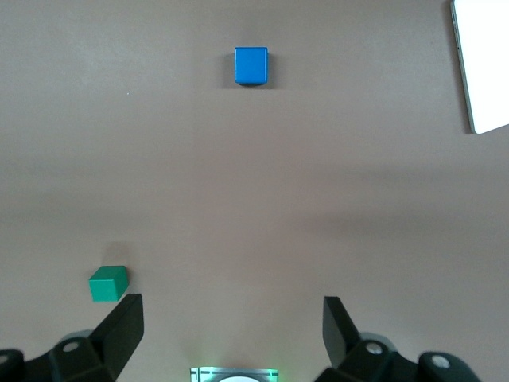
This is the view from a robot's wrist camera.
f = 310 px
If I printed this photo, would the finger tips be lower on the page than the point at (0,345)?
No.

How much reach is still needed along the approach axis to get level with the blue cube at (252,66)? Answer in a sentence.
Only counting the approach direction, the blue cube at (252,66) is forward of the fingertip plane by 32 centimetres.

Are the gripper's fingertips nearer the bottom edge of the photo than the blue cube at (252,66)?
Yes.

